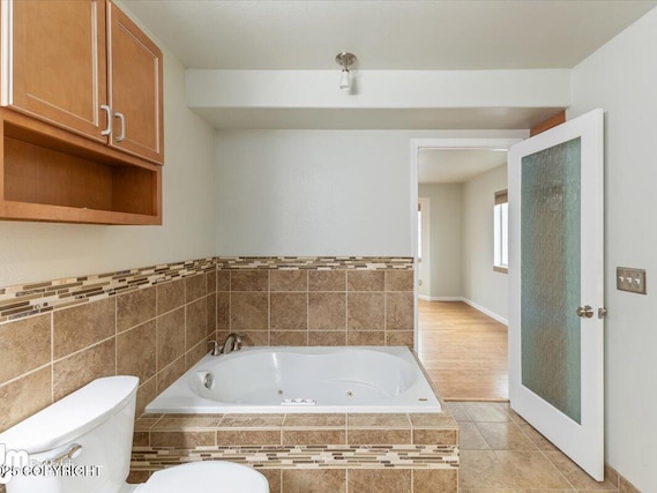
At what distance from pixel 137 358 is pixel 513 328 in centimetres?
249

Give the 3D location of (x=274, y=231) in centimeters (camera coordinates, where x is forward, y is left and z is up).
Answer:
(299, 41, 12)

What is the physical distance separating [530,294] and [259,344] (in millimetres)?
2008

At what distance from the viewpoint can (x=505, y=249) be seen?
19.6 feet

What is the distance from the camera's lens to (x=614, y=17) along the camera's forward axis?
5.97 ft

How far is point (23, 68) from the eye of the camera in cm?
100

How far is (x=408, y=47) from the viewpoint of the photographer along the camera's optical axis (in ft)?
7.05

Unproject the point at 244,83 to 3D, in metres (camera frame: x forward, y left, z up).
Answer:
(2.50, 0.54, 1.04)

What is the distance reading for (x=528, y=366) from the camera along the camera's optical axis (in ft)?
8.77

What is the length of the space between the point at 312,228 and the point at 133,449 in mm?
1771

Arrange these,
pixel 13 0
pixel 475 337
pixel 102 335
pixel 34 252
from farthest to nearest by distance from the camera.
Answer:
pixel 475 337, pixel 102 335, pixel 34 252, pixel 13 0

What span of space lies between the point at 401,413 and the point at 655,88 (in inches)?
76.4

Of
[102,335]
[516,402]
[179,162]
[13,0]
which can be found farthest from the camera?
[516,402]

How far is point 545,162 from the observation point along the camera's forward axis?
2.44 m

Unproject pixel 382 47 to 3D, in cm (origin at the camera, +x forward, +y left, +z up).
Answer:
(216, -31, 112)

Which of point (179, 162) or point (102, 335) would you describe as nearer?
point (102, 335)

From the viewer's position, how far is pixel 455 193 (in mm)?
7519

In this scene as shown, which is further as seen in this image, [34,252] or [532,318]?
[532,318]

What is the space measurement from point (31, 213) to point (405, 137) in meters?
2.47

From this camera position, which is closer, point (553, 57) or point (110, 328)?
point (110, 328)

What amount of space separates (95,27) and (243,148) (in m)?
1.73

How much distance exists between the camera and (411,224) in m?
2.95

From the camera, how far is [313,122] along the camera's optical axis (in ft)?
9.17
